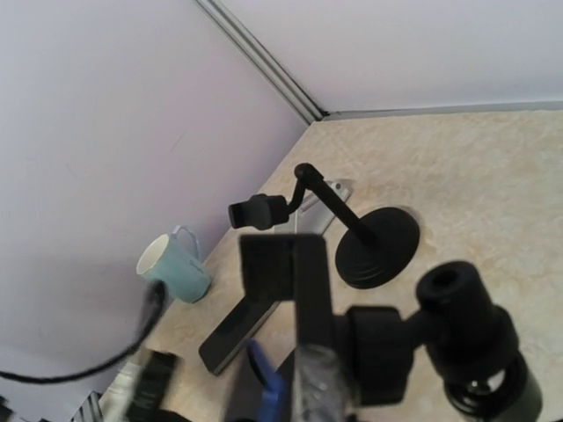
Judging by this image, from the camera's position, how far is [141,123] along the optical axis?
2.637ft

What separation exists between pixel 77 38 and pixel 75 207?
30.1 cm

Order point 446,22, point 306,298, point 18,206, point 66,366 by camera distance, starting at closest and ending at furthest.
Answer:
point 306,298
point 446,22
point 18,206
point 66,366

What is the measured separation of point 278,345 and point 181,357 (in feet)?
0.702

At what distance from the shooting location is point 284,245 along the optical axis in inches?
5.00

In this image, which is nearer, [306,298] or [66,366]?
[306,298]

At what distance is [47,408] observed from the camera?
2.559 ft

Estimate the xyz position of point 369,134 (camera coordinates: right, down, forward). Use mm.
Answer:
(154, -127, 731)

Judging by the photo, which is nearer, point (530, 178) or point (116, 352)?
point (530, 178)

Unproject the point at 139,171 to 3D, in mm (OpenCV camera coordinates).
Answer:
(-256, -74, 814)

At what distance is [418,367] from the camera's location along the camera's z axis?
395 millimetres

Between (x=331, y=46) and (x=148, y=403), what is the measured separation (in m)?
0.640

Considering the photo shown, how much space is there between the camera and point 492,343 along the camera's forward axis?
0.110 metres

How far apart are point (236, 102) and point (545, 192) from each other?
62.8cm

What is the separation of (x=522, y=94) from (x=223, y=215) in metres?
0.593

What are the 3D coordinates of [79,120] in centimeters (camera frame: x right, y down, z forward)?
(-35.0, -16.2, 74.8)

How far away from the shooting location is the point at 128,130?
0.794 meters

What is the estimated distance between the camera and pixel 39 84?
27.72 inches

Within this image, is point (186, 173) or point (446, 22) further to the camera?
point (186, 173)

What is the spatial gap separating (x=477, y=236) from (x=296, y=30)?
1.620ft

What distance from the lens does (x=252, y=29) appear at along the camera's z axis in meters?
0.846

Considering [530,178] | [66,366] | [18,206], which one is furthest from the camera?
[66,366]

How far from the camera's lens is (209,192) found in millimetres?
888
